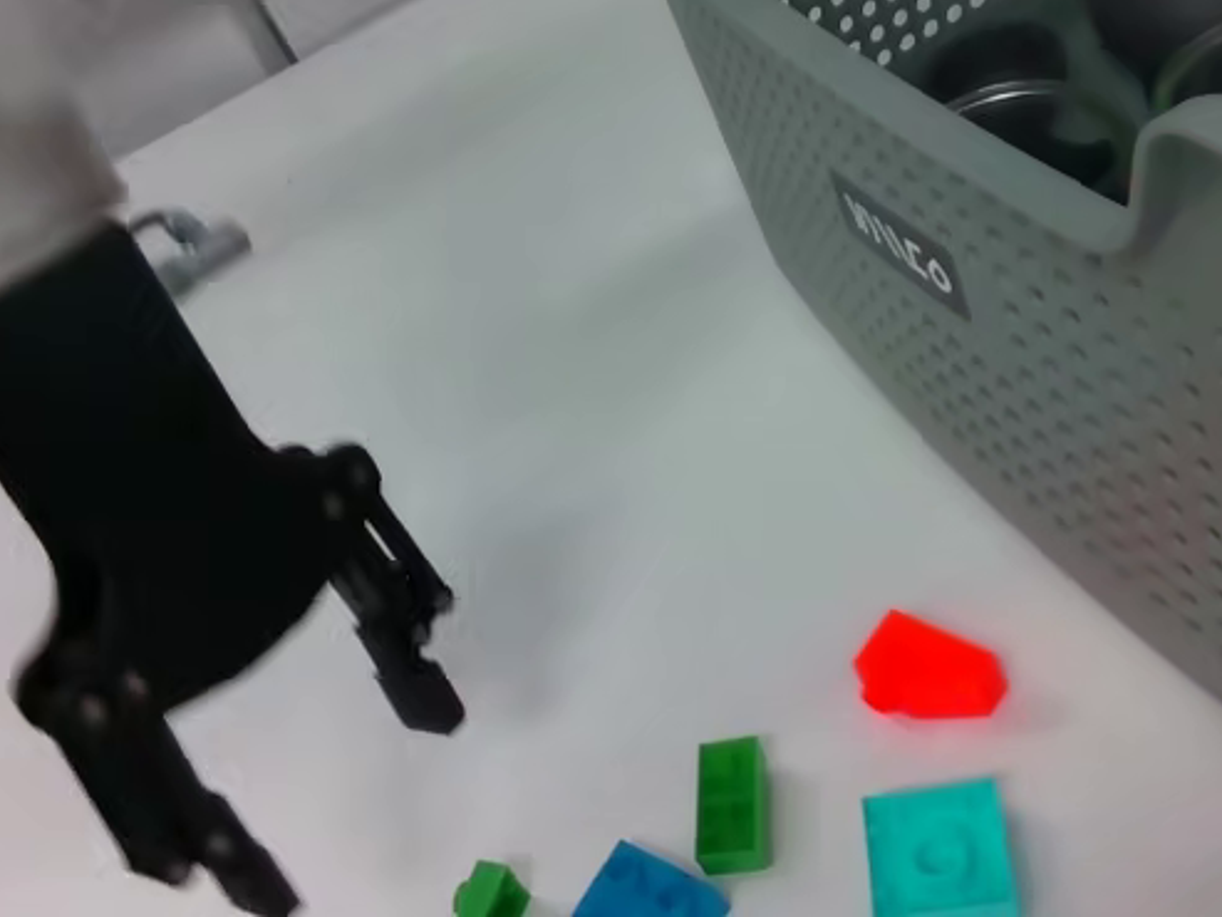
If something struck the grey-green storage bin at (1158, 372) on its left as seen in the photo, would the grey-green storage bin at (1158, 372) move toward the middle or the edge of the frame? Answer: the edge
Someone sees this photo reflected in a mirror. Which half, right or left, should they look at to find the red block at (920, 670)? Answer: left
